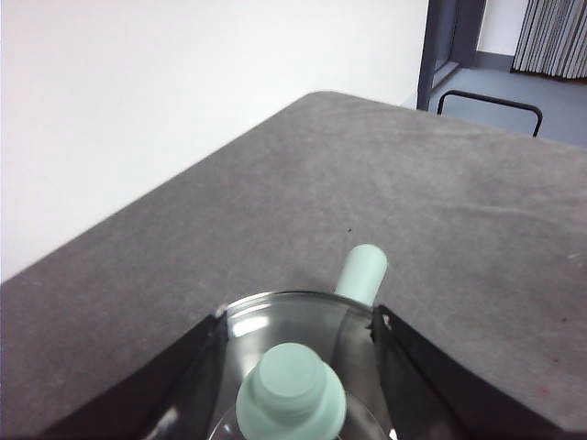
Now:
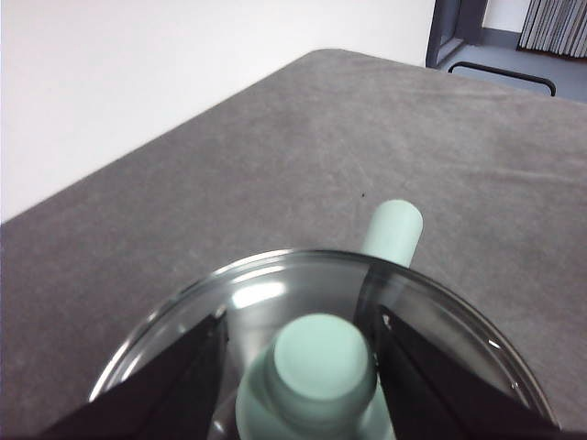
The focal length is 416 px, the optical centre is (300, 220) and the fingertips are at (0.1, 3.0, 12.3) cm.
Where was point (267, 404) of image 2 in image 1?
[256, 402]
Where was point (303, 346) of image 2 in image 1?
[277, 364]
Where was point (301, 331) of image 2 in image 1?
[276, 354]
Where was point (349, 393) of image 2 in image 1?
[307, 392]
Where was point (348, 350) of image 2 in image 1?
[308, 366]
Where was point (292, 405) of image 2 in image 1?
[269, 402]
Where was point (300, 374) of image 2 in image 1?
[275, 382]
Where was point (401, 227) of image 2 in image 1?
[367, 269]
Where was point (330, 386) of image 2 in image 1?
[294, 388]
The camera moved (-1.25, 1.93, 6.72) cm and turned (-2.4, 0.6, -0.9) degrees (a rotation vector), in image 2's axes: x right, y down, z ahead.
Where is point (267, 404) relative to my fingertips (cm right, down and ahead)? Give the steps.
In image 1: (256, 402)
Lens distortion: small
With the camera's turn undone = (256, 402) rotated by (2.4, -0.6, 0.9) degrees = (250, 381)
Shift in y = 381 - 404 = -23 px
Pixels from centre = 381 - 220 = 161 px
Depth = (focal length * move down - pixels from centre * move ahead) / shift = (416 * 1.93 - 161 * 6.72) / (-23) = (802.88 - 1081.92) / (-23) = -279.04 / (-23) = 12.1 cm
Right of the camera = (x - centre x) * depth / focal length = (267 - 300) * 12.1 / 416 = -1.0 cm
Down from the camera = (y - centre y) * depth / focal length = (404 - 220) * 12.1 / 416 = 5.4 cm
From the fingertips = (right, down, depth) - fingertips = (-1.0, 5.4, 12.1) - (0.1, 3.0, 12.3) = (-1.1, 2.4, -0.2) cm
Is that point where the fingertips would close? no
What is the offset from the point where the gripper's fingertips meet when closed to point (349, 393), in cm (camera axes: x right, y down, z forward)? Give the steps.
In image 1: (307, 392)
Lens distortion: small
With the camera's turn undone = (307, 392) rotated by (2.4, -0.6, 0.9) degrees = (300, 372)
Shift in x = 300 - 349 = -49 px
Pixels from centre = 300 - 300 = 0 px
Depth = (focal length * move right - pixels from centre * move ahead) / shift = (416 * (-1.25) - 0 * 6.72) / (-49) = (-520 - 0) / (-49) = -520 / (-49) = 10.6 cm
Right of the camera = (x - centre x) * depth / focal length = (349 - 300) * 10.6 / 416 = 1.2 cm
Down from the camera = (y - centre y) * depth / focal length = (393 - 220) * 10.6 / 416 = 4.4 cm
From the fingertips = (right, down, depth) - fingertips = (1.2, 4.4, 10.6) - (0.1, 3.0, 12.3) = (1.1, 1.4, -1.7) cm
Is that point where the fingertips would close? yes
